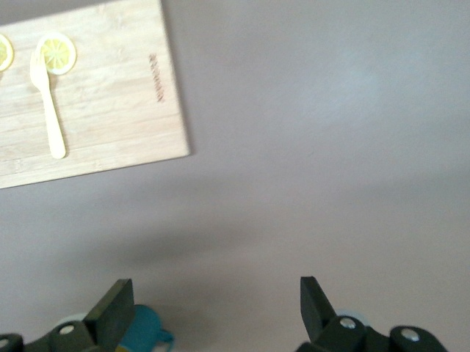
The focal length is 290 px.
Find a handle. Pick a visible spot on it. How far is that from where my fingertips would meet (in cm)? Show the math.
Where the fingertips would meet: at (218, 280), depth ≈ 16.4 cm
Handle: at (54, 133), depth ≈ 42.5 cm
Ahead = object depth − fingertip depth = 42.5 − 16.4 = 26.1 cm
Right of the fingertips ≈ -26.4 cm
Down from the fingertips ≈ -12.5 cm
Distance = √(ahead² + right² + down²) = √(26.1² + (-26.4)² + (-12.5)²) = 39.2 cm
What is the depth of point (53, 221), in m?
0.46
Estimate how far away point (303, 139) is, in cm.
42.6
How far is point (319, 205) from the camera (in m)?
0.44
